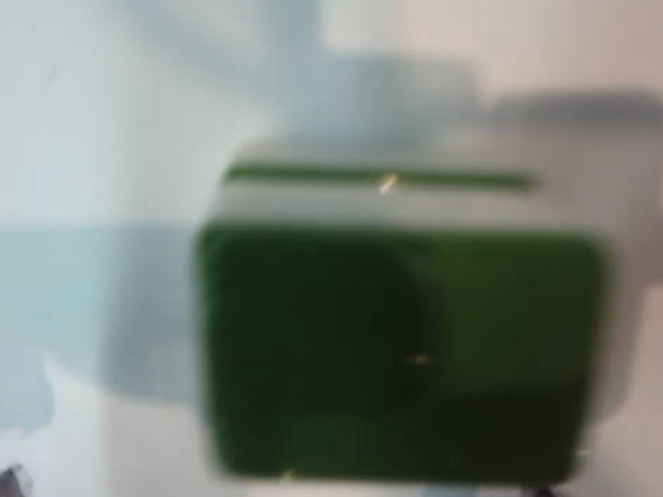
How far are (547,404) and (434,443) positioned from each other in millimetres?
13

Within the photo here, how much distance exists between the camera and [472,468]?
0.240 feet

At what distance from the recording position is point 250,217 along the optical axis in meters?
0.064

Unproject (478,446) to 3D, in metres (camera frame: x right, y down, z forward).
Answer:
(0.017, 0.022, 0.072)

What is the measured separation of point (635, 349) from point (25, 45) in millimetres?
117

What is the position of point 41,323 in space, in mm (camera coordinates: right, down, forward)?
(-52, 13, 114)

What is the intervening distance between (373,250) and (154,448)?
8.3 cm

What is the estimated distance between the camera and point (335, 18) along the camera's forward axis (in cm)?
9.7

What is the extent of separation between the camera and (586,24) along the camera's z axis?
99 millimetres

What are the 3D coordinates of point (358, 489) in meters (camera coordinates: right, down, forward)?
(0.005, 0.050, 0.131)

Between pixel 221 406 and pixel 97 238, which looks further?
pixel 97 238

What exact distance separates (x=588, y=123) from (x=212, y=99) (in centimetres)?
6.1

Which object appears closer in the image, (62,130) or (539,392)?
(539,392)

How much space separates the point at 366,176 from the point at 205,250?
0.156ft

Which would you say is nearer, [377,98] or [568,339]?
[568,339]

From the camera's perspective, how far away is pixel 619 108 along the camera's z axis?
4.08 inches

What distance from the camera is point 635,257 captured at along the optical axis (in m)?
0.113

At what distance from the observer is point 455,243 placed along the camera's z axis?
6.3 cm

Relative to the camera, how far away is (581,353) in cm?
6.8

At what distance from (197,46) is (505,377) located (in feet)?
0.218

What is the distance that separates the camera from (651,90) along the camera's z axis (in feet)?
0.337
